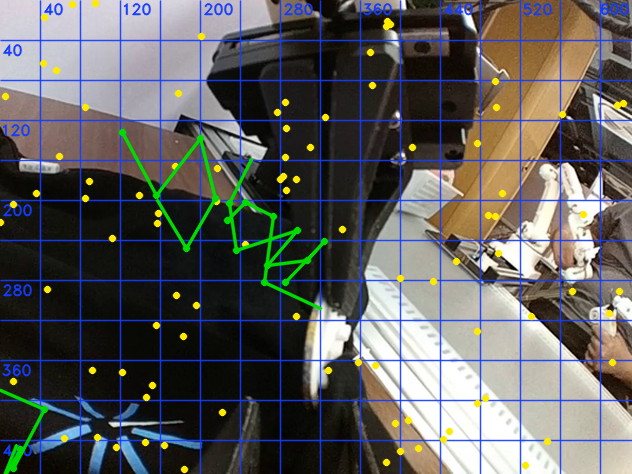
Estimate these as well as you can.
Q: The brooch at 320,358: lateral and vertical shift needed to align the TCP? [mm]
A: 4 millimeters right / 13 millimeters up
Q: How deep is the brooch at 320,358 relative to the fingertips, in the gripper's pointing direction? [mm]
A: 10 millimeters
